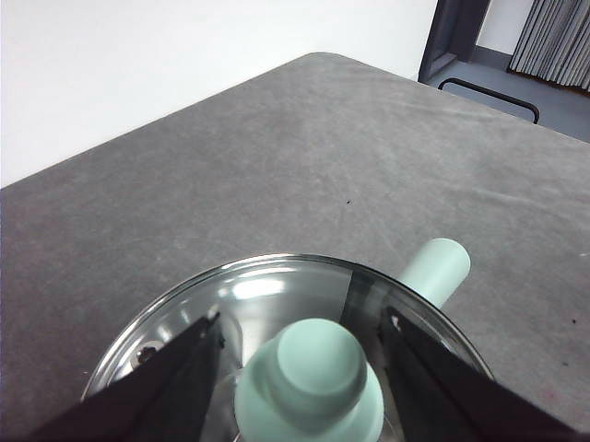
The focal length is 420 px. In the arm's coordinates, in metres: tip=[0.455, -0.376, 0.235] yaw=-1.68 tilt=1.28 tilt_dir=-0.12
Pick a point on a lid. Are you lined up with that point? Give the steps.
Lid: pixel (261, 294)
Going straight down, the gripper lands at: (304, 341)
Error right in the image ≈ -0.019 m
Error up in the image ≈ 0.067 m
Image right, in the arm's axes = (cos(yaw), sin(yaw)) = (cos(-1.68), sin(-1.68)) = (-0.109, -0.994)
Image up, in the arm's axes = (-sin(yaw), cos(yaw)) = (0.994, -0.109)
Move = error right · image right + error up · image up = -0.019 · (-0.109, -0.994) + 0.067 · (0.994, -0.109) = (0.069, 0.012) m
New position = tip + move = (0.455, -0.376) + (0.069, 0.012) = (0.524, -0.364) m
Length of the move = √(0.069² + 0.012²) = 0.070 m
Lined up (within 0.02 m)? 0.070 ≥ 0.02, so no
